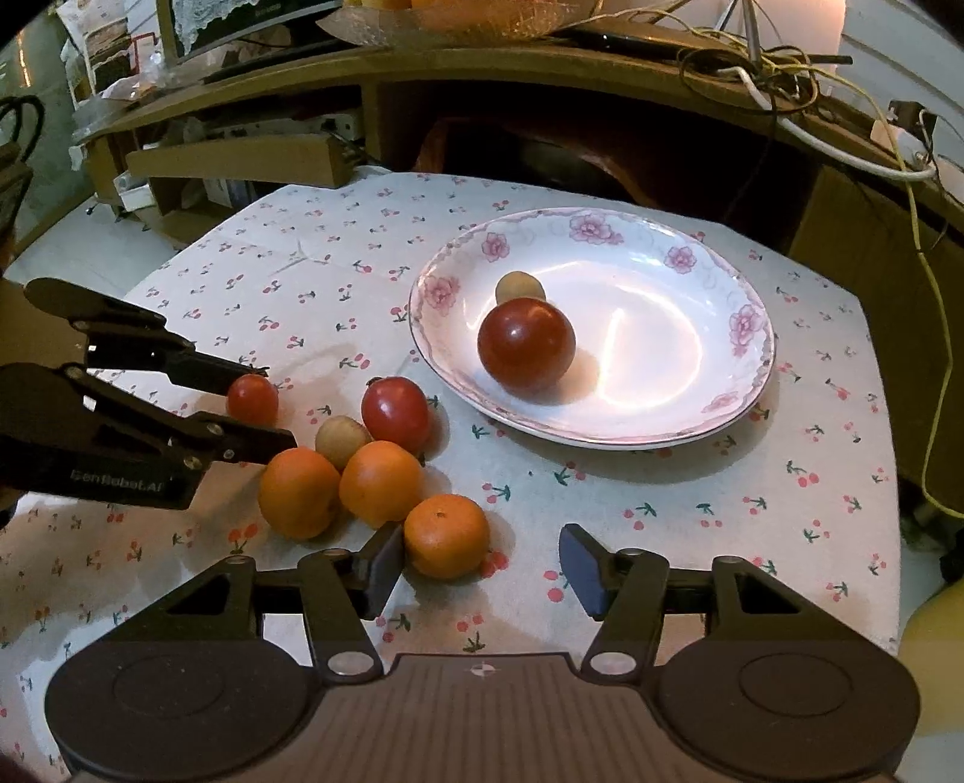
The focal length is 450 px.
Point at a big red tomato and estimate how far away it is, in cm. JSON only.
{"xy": [526, 344], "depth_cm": 18.0}
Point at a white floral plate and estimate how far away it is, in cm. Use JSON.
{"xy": [716, 415], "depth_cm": 16.4}
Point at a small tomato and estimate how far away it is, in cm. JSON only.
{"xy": [252, 399], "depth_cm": 19.2}
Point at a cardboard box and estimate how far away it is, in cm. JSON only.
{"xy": [240, 162], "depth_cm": 42.6}
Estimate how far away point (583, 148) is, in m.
0.337
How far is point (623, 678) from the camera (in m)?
0.052
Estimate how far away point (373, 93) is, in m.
0.339
